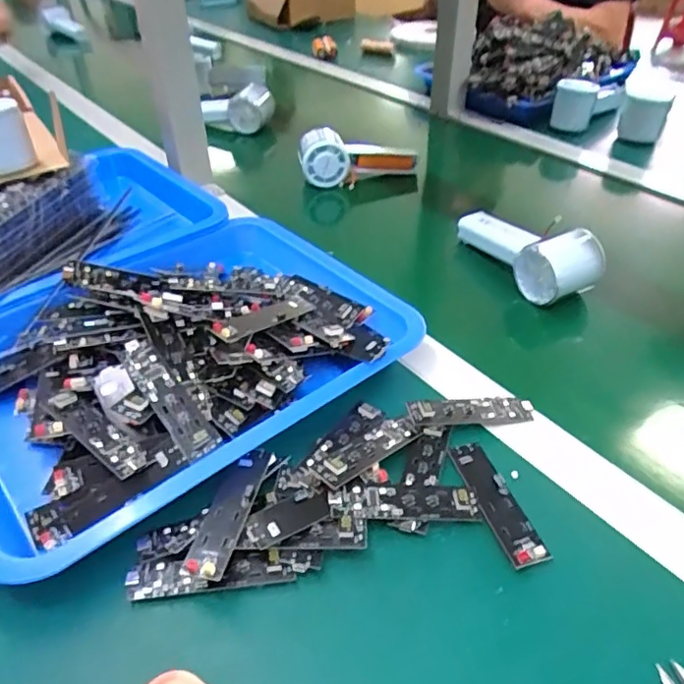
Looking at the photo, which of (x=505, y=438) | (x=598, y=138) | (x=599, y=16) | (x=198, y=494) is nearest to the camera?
(x=198, y=494)

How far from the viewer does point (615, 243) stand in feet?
3.054

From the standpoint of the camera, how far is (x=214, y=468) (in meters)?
0.350

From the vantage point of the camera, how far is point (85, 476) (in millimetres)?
355

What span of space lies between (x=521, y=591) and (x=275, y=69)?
1.217m

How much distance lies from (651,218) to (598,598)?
2.531 feet

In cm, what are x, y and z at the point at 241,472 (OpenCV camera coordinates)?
(-6.4, 8.3, 36.7)

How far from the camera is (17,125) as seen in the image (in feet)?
1.733

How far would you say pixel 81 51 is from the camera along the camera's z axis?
1481 millimetres

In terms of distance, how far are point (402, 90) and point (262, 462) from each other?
110.7cm

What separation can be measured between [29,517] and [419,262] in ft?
2.713

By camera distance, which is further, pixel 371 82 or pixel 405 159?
pixel 371 82

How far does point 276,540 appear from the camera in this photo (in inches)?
12.91

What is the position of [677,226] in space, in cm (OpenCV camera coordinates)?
(55.7, -19.2, 96.1)

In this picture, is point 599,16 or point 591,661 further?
point 599,16

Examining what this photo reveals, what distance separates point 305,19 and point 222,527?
52.27 inches

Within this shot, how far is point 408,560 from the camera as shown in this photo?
335 millimetres

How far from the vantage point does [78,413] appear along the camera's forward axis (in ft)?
1.216

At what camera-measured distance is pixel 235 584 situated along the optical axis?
0.322 meters

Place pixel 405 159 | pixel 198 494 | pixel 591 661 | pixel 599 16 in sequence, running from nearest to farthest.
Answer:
pixel 591 661 < pixel 198 494 < pixel 405 159 < pixel 599 16

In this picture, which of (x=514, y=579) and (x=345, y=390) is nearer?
(x=514, y=579)

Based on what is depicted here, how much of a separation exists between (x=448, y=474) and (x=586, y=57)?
31.95 inches

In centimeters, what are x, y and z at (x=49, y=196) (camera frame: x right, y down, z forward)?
(-28.7, -14.3, 56.9)
